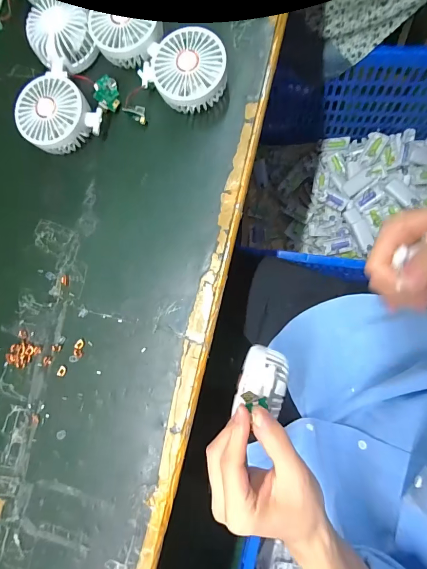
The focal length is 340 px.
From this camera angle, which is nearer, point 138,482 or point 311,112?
point 138,482

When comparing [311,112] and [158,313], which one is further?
[311,112]

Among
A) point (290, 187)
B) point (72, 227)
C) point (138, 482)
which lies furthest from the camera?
point (290, 187)

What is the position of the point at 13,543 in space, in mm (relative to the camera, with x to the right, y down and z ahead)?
(-248, 322, 426)

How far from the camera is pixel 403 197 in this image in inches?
34.96

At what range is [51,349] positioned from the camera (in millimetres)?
444

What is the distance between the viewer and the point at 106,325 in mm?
435

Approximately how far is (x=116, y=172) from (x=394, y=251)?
34.3cm

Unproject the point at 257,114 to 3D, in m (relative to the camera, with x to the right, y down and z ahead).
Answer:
(0.055, -0.210, 0.425)

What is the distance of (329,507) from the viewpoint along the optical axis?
0.418 m

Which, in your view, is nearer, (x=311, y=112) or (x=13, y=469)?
(x=13, y=469)

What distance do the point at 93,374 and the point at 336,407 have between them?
12.41 inches

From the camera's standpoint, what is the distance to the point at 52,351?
0.444 m

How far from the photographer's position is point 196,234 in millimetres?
428

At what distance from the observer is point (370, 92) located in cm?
80.0

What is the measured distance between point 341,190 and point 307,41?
1.230 ft

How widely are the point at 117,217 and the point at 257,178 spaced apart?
70.1 cm

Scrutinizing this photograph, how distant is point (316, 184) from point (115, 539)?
0.940 metres

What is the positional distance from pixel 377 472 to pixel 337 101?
810 millimetres

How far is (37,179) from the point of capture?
1.521 ft

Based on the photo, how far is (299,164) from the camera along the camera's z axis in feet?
3.376

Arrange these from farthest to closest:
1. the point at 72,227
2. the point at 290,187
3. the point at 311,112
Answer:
1. the point at 290,187
2. the point at 311,112
3. the point at 72,227

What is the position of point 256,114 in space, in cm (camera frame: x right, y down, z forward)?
(5.3, -21.1, 42.5)
